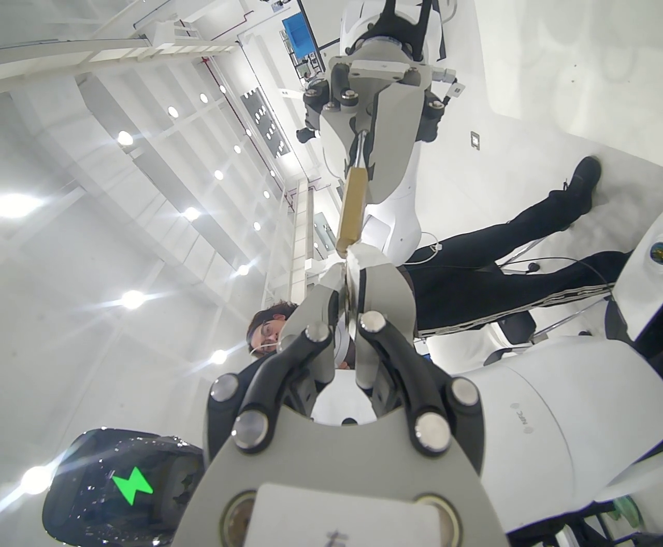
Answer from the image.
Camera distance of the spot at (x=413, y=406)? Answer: I'd say 7 centimeters.
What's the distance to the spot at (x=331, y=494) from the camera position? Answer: I'd say 5 centimeters.
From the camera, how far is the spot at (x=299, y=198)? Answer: About 826 centimeters.
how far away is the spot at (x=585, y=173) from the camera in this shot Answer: It's about 99 centimeters away.
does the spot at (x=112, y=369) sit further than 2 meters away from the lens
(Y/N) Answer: Y
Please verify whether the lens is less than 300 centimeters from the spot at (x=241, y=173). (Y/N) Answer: N
